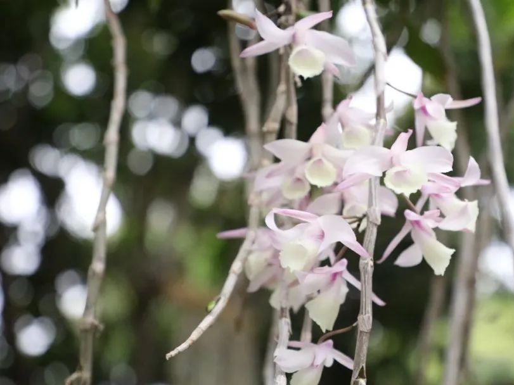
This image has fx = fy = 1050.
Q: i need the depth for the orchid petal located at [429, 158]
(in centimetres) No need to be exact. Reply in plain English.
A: Roughly 48 cm.
